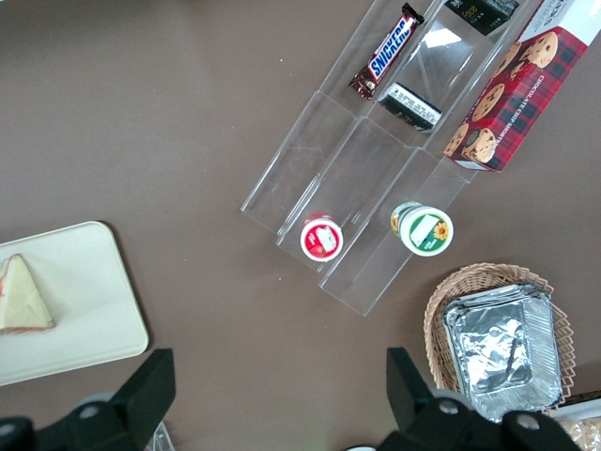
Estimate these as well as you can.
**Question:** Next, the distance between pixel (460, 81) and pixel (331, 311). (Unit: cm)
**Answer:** Roughly 41.2 cm.

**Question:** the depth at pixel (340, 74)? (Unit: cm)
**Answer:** Roughly 56.7 cm.

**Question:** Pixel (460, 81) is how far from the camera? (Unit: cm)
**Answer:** Roughly 55.3 cm.

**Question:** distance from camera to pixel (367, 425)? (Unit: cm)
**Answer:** Roughly 66.8 cm.

